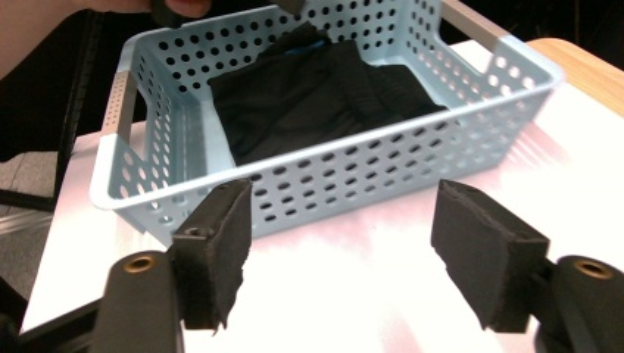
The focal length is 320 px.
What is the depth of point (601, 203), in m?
0.233
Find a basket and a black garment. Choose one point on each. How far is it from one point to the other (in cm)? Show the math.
Basket: pixel (343, 174), depth ≈ 21.0 cm
Black garment: pixel (308, 97), depth ≈ 31.3 cm
Gap across the image ≈ 7.9 cm
Depth gap = 31.3 − 21.0 = 10.3 cm
Straight-line distance = √(gap across the image² + depth gap²) = √(7.9² + 10.3²) = 13.0 cm
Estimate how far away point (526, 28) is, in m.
1.171
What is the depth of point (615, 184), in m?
0.242
